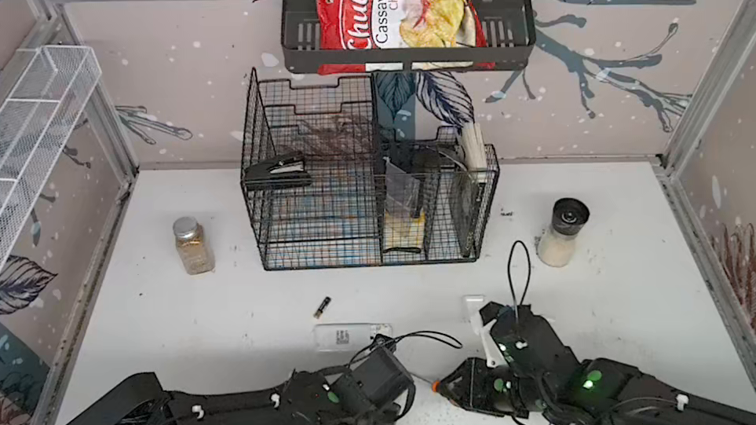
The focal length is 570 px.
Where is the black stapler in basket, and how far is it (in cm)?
(275, 174), 91.1 cm
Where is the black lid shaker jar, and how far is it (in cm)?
(558, 246), 103.7 cm
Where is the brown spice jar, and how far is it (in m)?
(191, 239), 0.992 m
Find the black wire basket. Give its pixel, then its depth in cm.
(313, 178), 89.5 cm
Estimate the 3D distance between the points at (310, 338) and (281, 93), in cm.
45.1
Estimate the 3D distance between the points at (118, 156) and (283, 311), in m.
0.52
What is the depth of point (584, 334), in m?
0.98
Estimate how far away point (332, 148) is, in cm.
125.2
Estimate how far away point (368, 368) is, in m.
0.69
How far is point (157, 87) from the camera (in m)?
1.12
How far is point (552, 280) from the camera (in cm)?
105.2
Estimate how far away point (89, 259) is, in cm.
113.7
